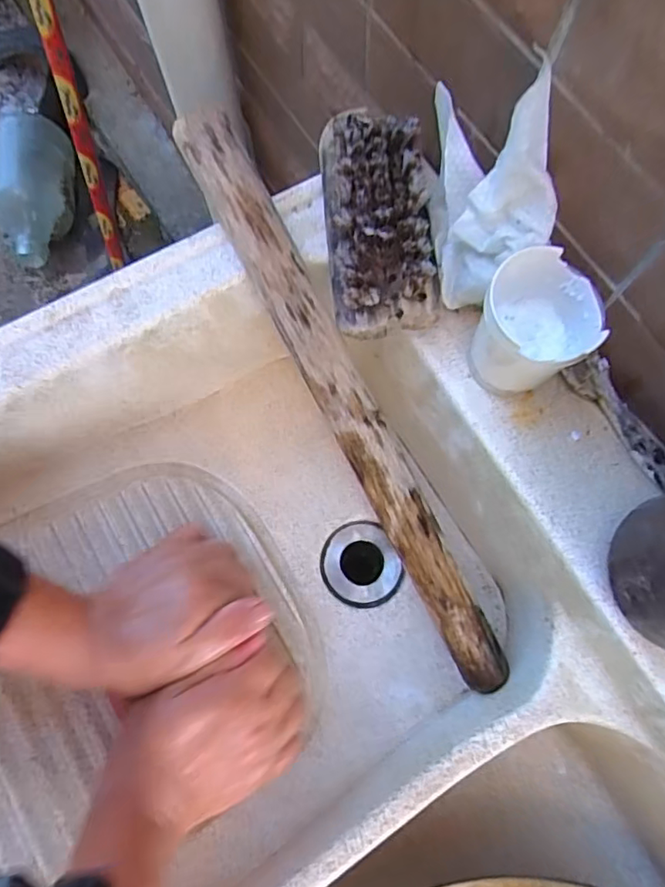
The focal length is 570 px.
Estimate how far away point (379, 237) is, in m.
0.331
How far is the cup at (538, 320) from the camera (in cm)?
31.4
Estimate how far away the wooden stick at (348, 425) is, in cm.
36.3
